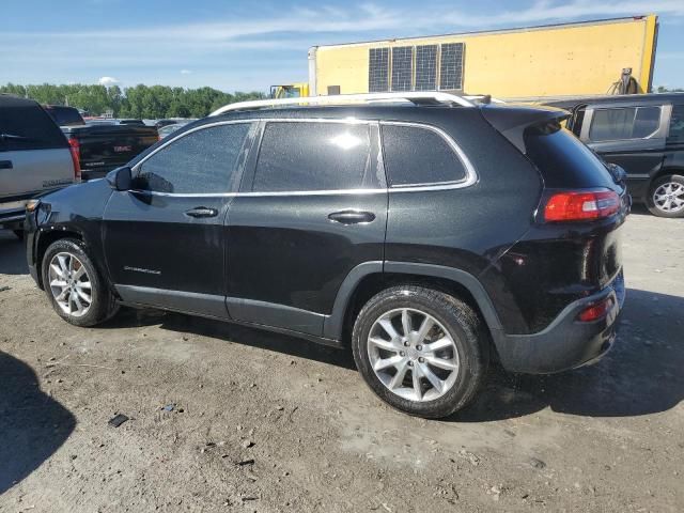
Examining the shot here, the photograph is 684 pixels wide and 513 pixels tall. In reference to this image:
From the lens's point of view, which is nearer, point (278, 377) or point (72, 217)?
point (278, 377)

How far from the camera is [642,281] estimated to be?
18.2ft

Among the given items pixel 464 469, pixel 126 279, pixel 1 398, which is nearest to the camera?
pixel 464 469

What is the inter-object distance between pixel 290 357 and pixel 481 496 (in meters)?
1.81

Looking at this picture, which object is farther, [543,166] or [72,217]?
[72,217]

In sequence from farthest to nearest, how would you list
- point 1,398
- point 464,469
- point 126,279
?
point 126,279 → point 1,398 → point 464,469

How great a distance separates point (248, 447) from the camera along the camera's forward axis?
2.91 m

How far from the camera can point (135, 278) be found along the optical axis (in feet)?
13.5

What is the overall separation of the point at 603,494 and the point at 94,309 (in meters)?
3.71

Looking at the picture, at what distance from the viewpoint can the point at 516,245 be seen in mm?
2775

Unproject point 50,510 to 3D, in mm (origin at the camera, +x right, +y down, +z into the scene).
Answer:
(-1284, 1119, 2449)

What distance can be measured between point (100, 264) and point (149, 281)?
0.51m

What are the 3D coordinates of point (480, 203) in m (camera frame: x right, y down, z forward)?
(0.71, -0.27, 2.86)

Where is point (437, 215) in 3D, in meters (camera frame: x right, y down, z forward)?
(0.51, -0.22, 2.94)

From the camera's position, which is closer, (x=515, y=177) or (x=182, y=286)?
(x=515, y=177)

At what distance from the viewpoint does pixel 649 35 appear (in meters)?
11.8

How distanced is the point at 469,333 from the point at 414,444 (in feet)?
2.13

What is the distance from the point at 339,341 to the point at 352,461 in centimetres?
79

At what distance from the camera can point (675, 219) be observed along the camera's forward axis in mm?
8789

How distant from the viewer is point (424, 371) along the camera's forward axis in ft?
10.2

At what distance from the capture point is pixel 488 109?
9.92 ft

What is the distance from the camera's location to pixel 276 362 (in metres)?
3.90

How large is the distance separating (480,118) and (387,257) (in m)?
0.90
